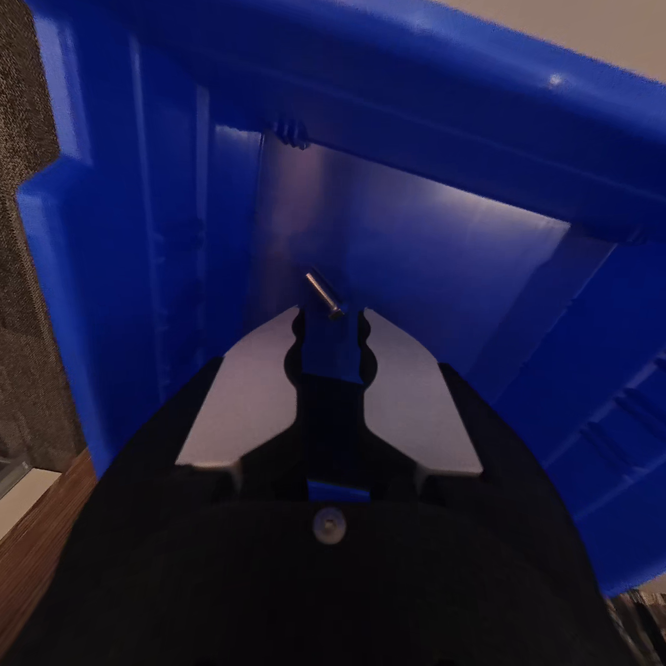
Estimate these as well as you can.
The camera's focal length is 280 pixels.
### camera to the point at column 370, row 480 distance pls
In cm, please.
13.5 cm.

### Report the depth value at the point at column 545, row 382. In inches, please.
6.6 in.

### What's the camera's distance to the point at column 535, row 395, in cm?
17.1 cm.

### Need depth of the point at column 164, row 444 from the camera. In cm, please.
6.6 cm.

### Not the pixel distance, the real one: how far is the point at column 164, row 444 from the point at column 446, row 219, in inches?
5.8 in.

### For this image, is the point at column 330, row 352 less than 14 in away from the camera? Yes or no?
Yes.

